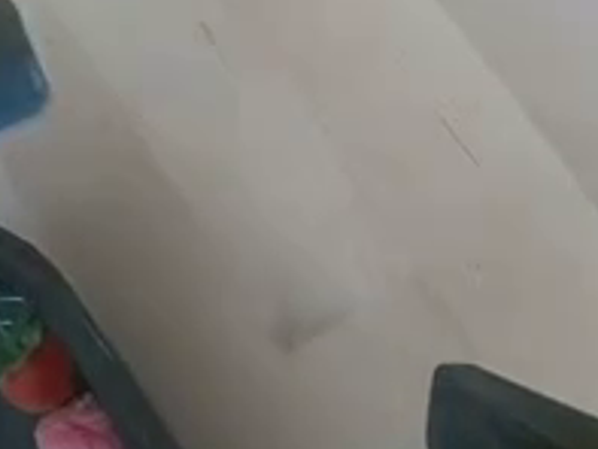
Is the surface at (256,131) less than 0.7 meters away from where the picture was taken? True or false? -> True
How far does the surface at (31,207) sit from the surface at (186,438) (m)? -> Just about 0.093 meters.
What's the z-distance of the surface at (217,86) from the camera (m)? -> It's about 0.308 meters away.
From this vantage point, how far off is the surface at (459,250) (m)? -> I'd say 0.291 meters.
